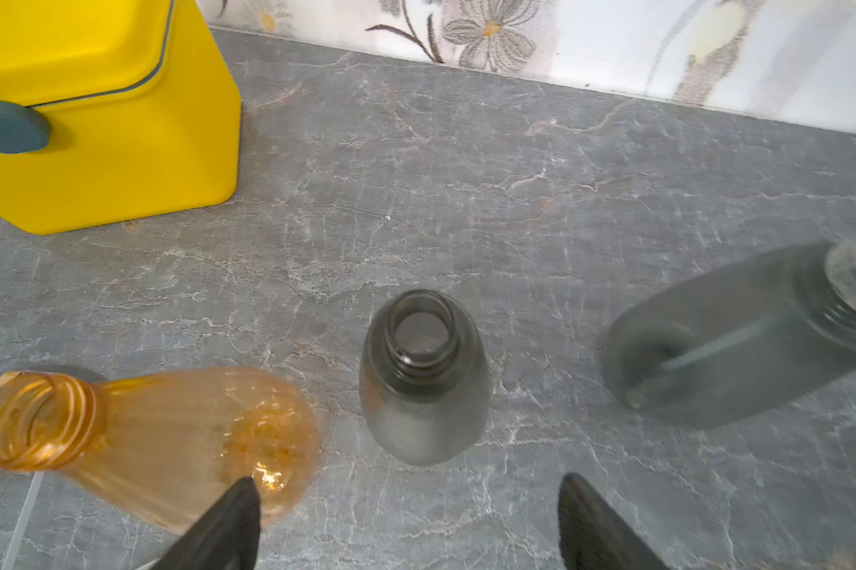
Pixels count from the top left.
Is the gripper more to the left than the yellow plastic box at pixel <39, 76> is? no
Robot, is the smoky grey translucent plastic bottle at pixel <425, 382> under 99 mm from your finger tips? yes
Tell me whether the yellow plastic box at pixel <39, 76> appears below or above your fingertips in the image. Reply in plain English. In the image, the yellow plastic box at pixel <39, 76> is above the fingertips.
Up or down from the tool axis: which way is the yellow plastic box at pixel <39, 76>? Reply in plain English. It's up.
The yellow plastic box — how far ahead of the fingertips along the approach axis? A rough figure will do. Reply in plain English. Around 204 mm forward.
